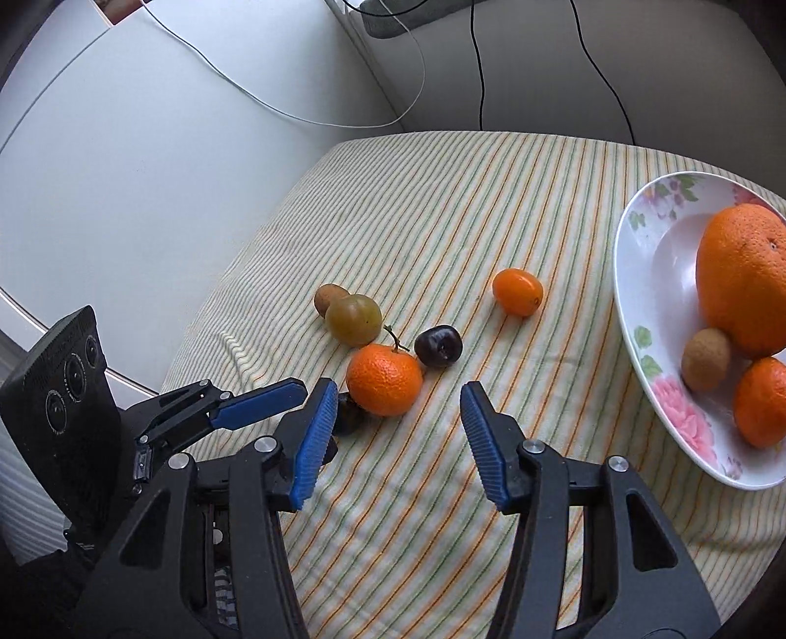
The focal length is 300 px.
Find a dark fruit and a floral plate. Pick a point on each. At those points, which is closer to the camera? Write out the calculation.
Dark fruit: at (437, 347), depth: about 14.7 cm
Floral plate: at (645, 262), depth: about 11.0 cm
Compare the depths: 11.0 < 14.7
Closer: floral plate
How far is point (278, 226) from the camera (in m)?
0.342
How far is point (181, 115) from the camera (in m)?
0.241
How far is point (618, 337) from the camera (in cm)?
12.1
